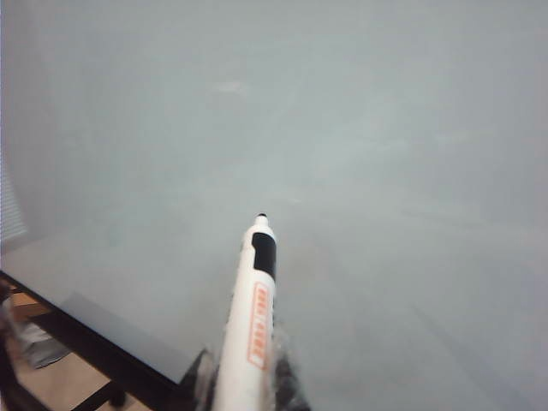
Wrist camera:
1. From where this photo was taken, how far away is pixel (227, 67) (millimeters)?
Roughly 272 millimeters.
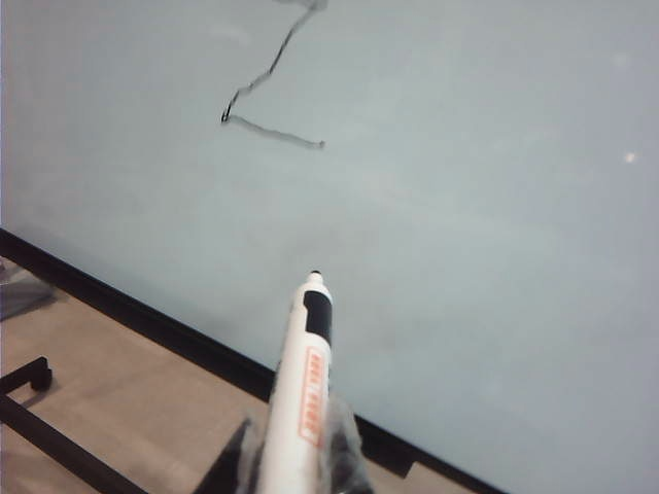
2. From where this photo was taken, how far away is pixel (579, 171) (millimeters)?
Roughly 289 millimeters.
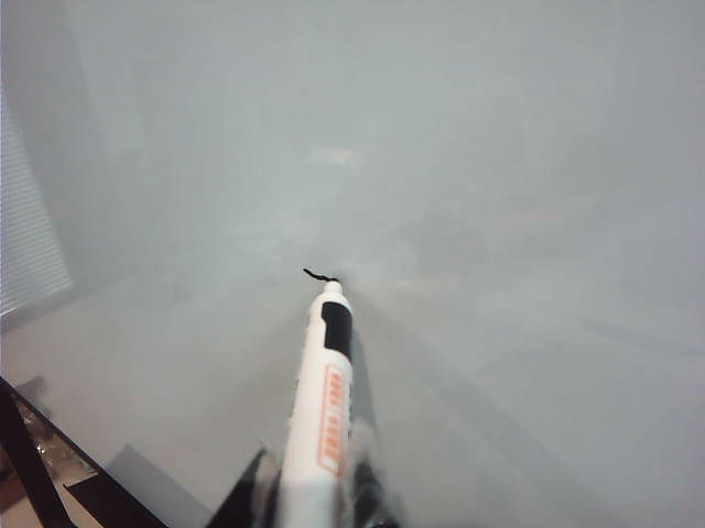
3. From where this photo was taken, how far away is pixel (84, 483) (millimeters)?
Roughly 536 millimeters.
